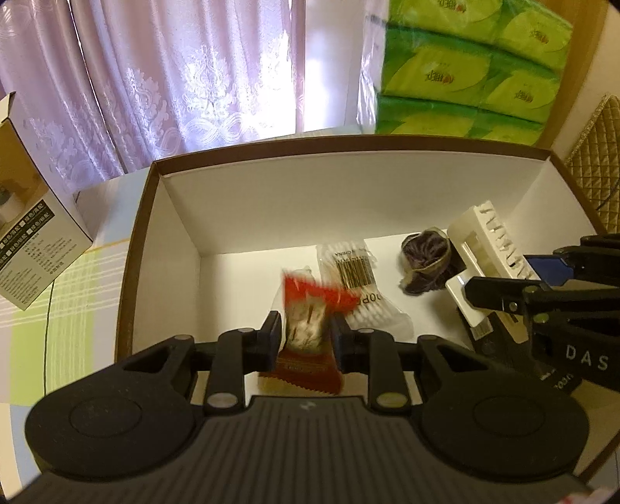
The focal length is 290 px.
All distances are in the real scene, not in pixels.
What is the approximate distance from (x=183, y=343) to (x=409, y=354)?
77 millimetres

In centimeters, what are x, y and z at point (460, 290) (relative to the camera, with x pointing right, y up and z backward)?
(9.4, -2.6, -15.8)

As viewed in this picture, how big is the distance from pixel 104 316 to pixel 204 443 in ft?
0.81

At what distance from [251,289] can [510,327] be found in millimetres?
200

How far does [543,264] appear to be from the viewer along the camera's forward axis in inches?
5.17

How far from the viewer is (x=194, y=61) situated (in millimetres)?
874

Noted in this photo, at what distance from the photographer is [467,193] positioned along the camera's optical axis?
23.2cm

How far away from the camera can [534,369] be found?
0.16 metres

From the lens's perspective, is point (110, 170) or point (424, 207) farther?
point (110, 170)

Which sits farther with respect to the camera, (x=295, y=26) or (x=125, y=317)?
(x=295, y=26)

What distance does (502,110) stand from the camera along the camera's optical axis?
273 millimetres

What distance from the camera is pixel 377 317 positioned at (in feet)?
0.69

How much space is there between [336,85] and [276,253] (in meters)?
1.07

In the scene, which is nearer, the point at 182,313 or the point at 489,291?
the point at 489,291

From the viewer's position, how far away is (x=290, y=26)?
0.84 m

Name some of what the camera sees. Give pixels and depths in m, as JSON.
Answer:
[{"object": "pale purple curtain", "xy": [174, 78], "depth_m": 0.907}, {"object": "open white box", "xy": [271, 202], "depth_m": 0.210}, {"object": "red candy packet", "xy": [310, 330], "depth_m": 0.134}, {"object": "dark scrunchie", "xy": [424, 264], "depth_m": 0.208}, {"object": "black carton", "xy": [500, 341], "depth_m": 0.178}, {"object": "green-checked cloth", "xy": [70, 287], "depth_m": 0.232}]

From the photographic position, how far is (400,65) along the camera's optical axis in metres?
0.24

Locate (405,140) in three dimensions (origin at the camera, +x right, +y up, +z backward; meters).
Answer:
(0.067, 0.073, -0.180)
